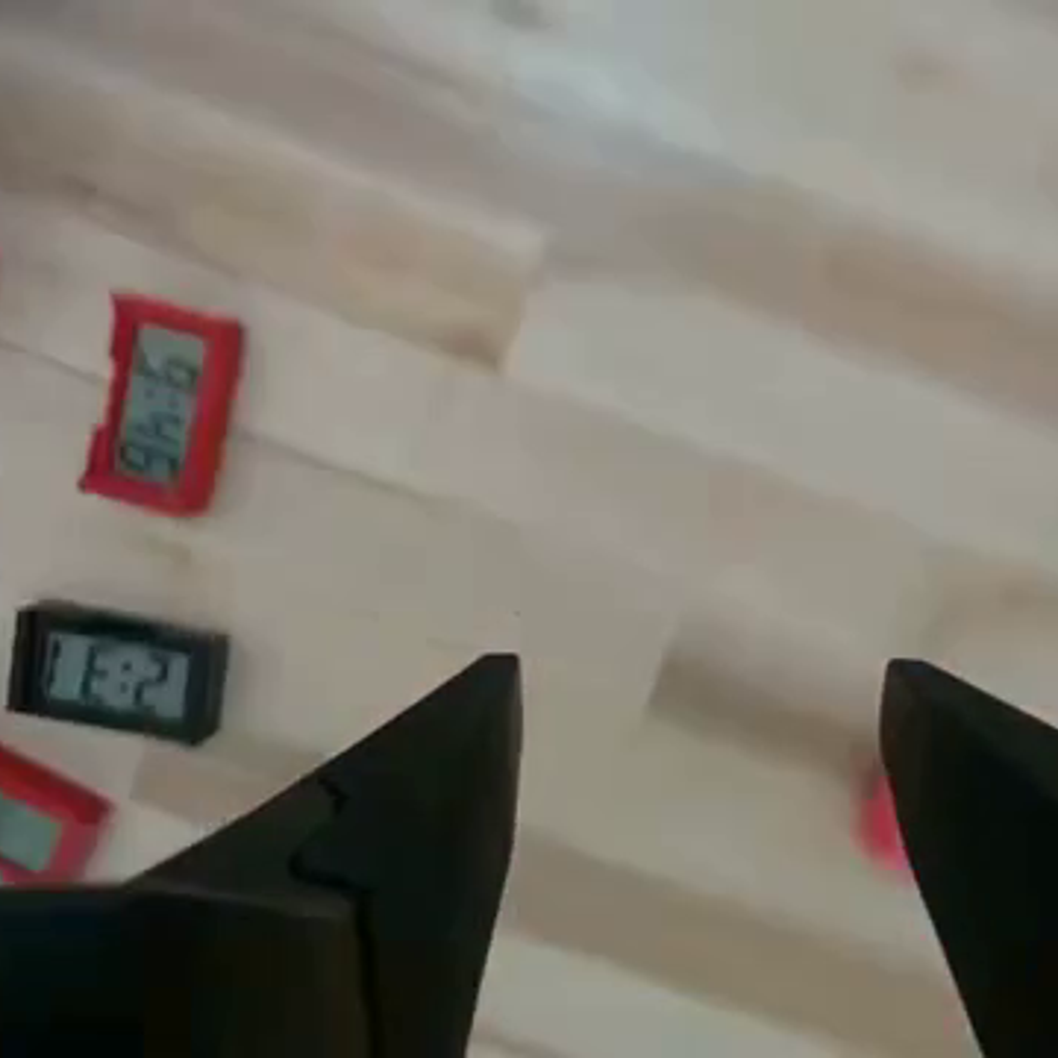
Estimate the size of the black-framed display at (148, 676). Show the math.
Actual span: about 6.6 cm
Endpoints: (15, 651), (222, 691)
Span in pixels = sqrt((222 - 15)^2 + (691 - 651)^2) = 211 px
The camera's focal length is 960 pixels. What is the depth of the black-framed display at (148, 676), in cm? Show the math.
Distance = focal length * actual span / span in pixels = 960 * 6.6 / 211 = 30.0 cm
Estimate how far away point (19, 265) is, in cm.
29.2
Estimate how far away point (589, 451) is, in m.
0.30
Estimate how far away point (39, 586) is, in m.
0.31
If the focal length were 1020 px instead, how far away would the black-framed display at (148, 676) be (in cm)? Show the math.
Distance = focal length * actual span / span in pixels = 1020 * 6.6 / 211 = 31.9 cm
